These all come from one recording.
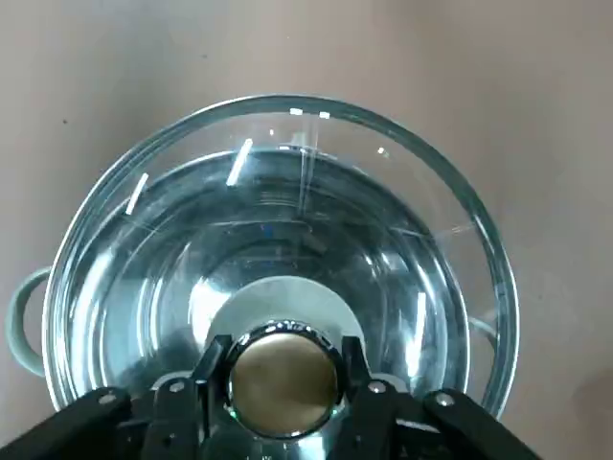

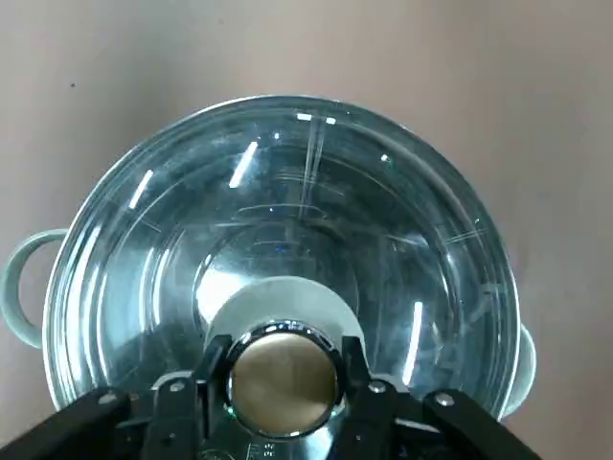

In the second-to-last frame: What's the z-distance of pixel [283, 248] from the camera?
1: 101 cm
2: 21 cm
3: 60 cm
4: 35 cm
2
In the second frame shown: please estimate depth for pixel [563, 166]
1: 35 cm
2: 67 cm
1
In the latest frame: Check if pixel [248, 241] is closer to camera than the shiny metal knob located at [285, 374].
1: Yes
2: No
2
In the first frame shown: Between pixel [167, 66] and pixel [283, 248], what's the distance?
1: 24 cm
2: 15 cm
1
